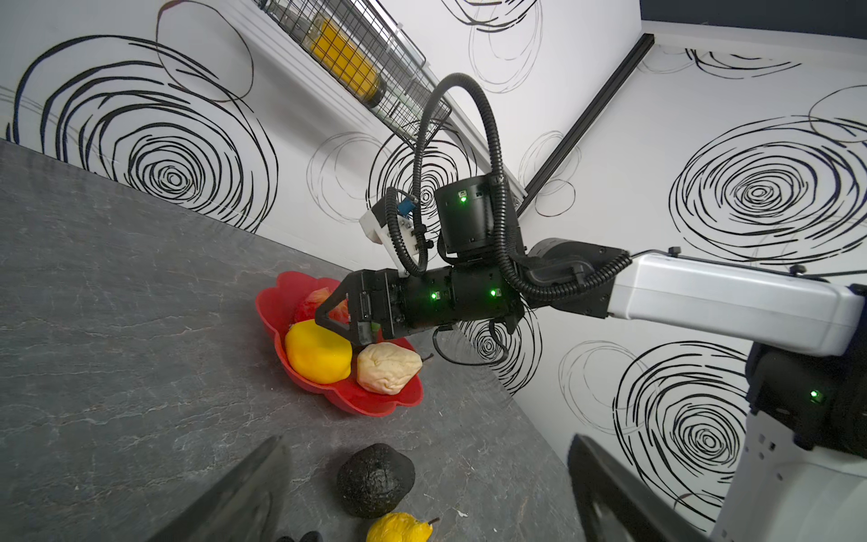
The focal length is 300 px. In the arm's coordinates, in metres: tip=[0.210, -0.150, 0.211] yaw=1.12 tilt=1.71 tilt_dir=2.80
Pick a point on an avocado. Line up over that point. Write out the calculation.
Avocado: pixel (377, 475)
Going straight down, the gripper lands: below the picture
Offset right in the picture: about 0.064 m
Offset up in the picture: about 0.141 m
Picture right, in the arm's axes = (cos(yaw), sin(yaw)) = (cos(1.12), sin(1.12)) = (0.436, 0.900)
Picture up, in the arm's axes = (-sin(yaw), cos(yaw)) = (-0.900, 0.436)
Move = offset right * picture right + offset up * picture up = 0.064 * (0.436, 0.900) + 0.141 * (-0.900, 0.436) = (-0.099, 0.119) m
New position = tip + move = (0.210, -0.150) + (-0.099, 0.119) = (0.111, -0.031) m
Distance to move = sqrt((-0.099)^2 + 0.119^2) = 0.155 m
Lined up already (within 0.02 m)? 0.155 >= 0.02, so no
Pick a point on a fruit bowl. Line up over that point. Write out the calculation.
Fruit bowl: pixel (278, 300)
Going straight down, the gripper lands: below the picture
Offset right in the picture: about -0.115 m
Offset up in the picture: about 0.298 m
Picture right, in the arm's axes = (cos(yaw), sin(yaw)) = (cos(1.12), sin(1.12)) = (0.436, 0.900)
Picture up, in the arm's axes = (-sin(yaw), cos(yaw)) = (-0.900, 0.436)
Move = offset right * picture right + offset up * picture up = -0.115 * (0.436, 0.900) + 0.298 * (-0.900, 0.436) = (-0.318, 0.026) m
New position = tip + move = (0.210, -0.150) + (-0.318, 0.026) = (-0.108, -0.124) m
Distance to move = sqrt((-0.318)^2 + 0.026^2) = 0.319 m
Lined up already (within 0.02 m)? 0.319 >= 0.02, so no
